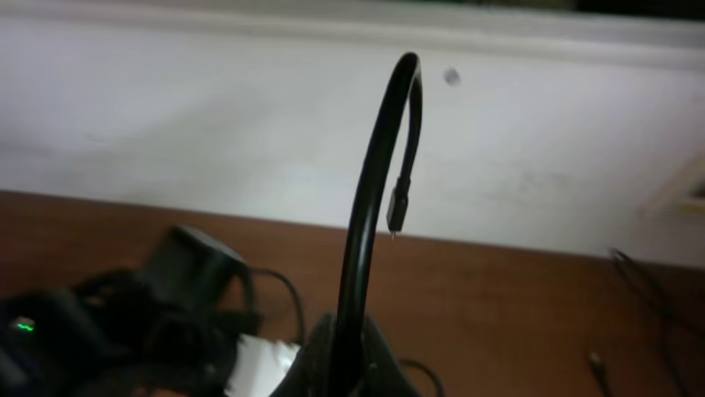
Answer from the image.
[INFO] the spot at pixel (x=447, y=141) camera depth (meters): 0.495
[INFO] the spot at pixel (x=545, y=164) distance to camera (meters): 0.505
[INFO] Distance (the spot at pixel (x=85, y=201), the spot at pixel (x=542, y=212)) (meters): 0.847
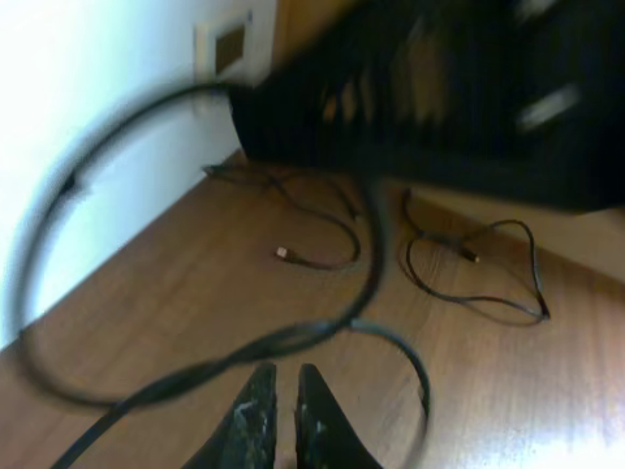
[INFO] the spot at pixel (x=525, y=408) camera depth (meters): 0.531
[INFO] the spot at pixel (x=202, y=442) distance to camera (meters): 0.429
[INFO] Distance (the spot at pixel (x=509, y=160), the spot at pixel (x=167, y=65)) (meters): 0.512
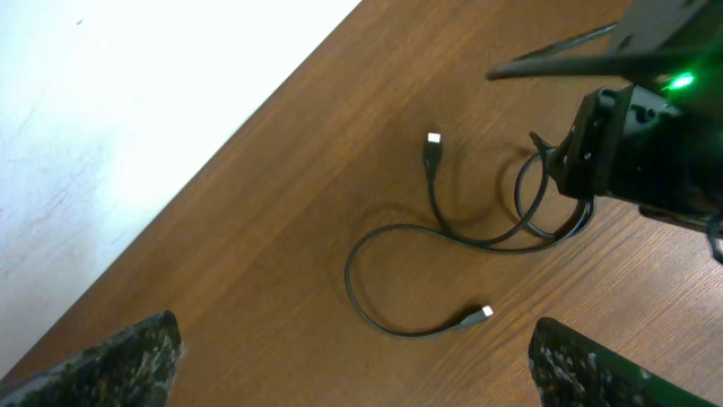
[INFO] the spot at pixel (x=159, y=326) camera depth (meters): 0.085
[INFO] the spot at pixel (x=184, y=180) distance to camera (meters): 0.494
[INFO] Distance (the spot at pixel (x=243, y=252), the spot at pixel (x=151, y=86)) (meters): 0.215
